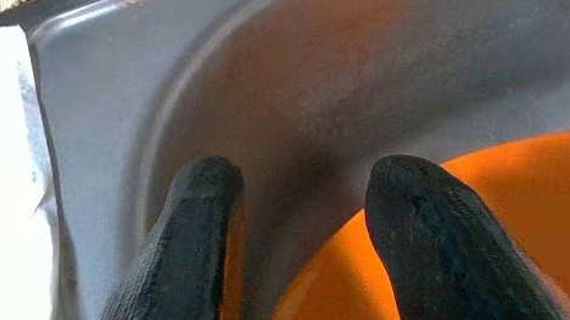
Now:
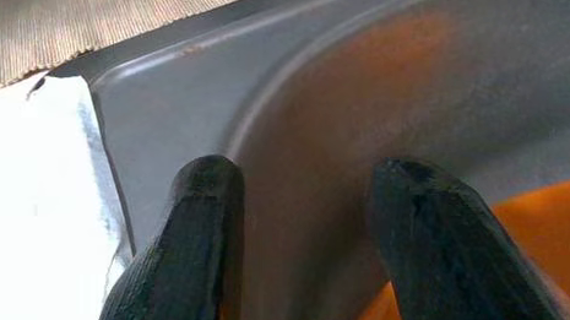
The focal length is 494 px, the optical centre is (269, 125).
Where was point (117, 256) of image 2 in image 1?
[40, 208]
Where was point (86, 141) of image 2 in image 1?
[20, 93]
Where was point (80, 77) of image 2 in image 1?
[18, 27]
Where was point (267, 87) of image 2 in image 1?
[209, 42]
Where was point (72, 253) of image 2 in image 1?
out of view
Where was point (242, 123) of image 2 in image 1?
[179, 78]
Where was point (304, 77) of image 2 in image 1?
[249, 33]
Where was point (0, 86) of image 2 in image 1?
out of view
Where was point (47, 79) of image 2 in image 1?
out of view
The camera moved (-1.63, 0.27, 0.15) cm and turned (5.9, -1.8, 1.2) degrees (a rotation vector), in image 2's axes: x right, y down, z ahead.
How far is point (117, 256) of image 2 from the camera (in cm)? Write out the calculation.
In image 1: (40, 208)
Lens distortion: small
Without the rotation = (40, 208) rotated by (-5.9, 1.8, -1.2) degrees = (56, 265)
Disparity in x = 56 − 117 = -61 px
Pixels from centre = 56 − 269 = -213 px
Depth = (focal length × move right − pixels from centre × move ahead) ÷ disparity = (494 × (-1.63) − (-213) × 0.15) ÷ (-61) = (-805.22 − (-31.95)) ÷ (-61) = -773.27 ÷ (-61) = 12.7 cm
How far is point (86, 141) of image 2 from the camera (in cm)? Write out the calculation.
In image 1: (20, 93)
Lens distortion: small
Without the rotation = (20, 93) rotated by (-5.9, 1.8, -1.2) degrees = (39, 149)
Disparity in x = 39 − 86 = -47 px
Pixels from centre = 39 − 269 = -230 px
Depth = (focal length × move right − pixels from centre × move ahead) ÷ disparity = (494 × (-1.63) − (-230) × 0.15) ÷ (-47) = (-805.22 − (-34.5)) ÷ (-47) = -770.72 ÷ (-47) = 16.4 cm
